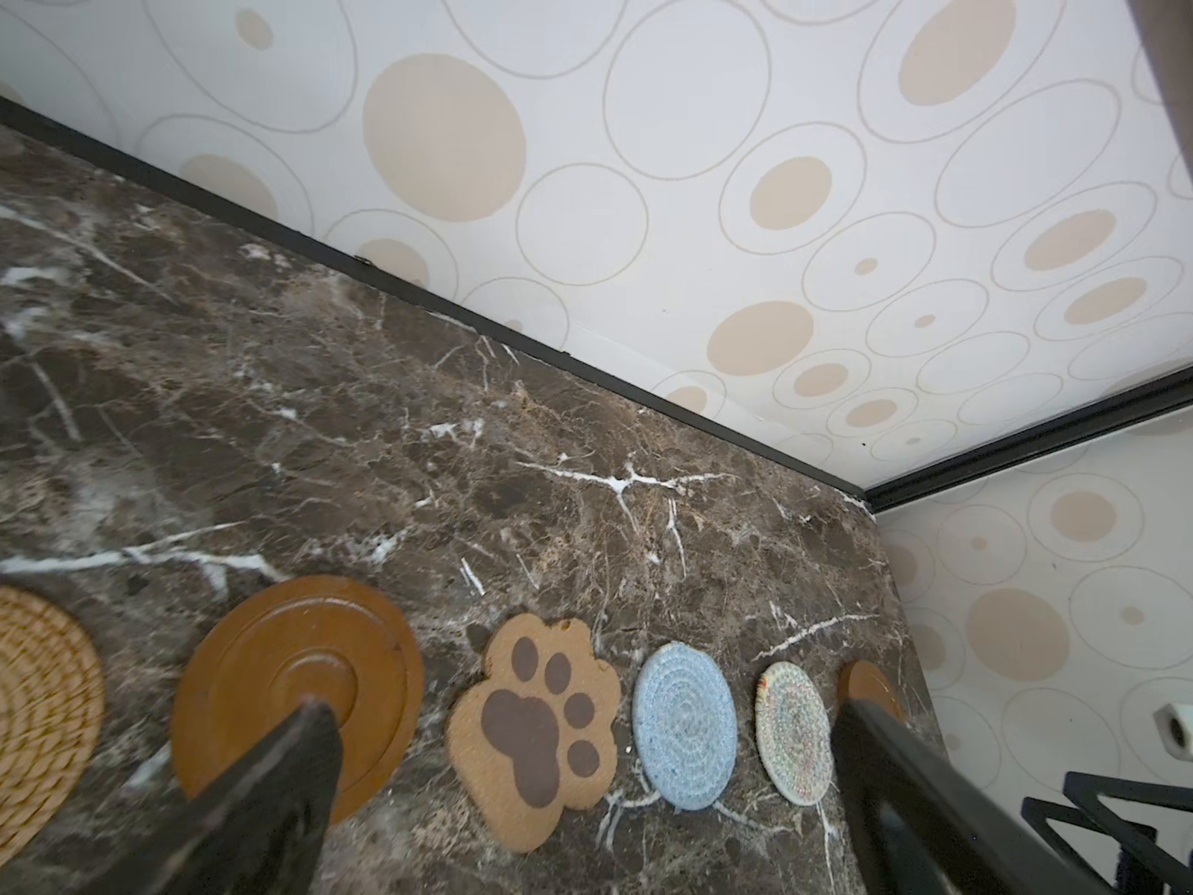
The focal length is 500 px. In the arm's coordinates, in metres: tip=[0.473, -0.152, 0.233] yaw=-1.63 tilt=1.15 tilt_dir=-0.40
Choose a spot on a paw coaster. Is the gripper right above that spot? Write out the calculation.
Paw coaster: pixel (530, 722)
Going straight down, the gripper lands at: (310, 774)
Offset right in the picture ≈ 0.117 m
Offset up in the picture ≈ 0.026 m
Picture right, in the arm's axes = (cos(yaw), sin(yaw)) = (cos(-1.63), sin(-1.63)) = (-0.059, -0.998)
Picture up, in the arm's axes = (-sin(yaw), cos(yaw)) = (0.998, -0.059)
Move = offset right × picture right + offset up × picture up = 0.117 × (-0.059, -0.998) + 0.026 × (0.998, -0.059) = (0.019, -0.118) m
Target = tip + move = (0.473, -0.152) + (0.019, -0.118) = (0.492, -0.270) m
Length of the move = √(0.019² + (-0.118)²) = 0.120 m
Lined up (within 0.02 m)? 0.120 ≥ 0.02, so no
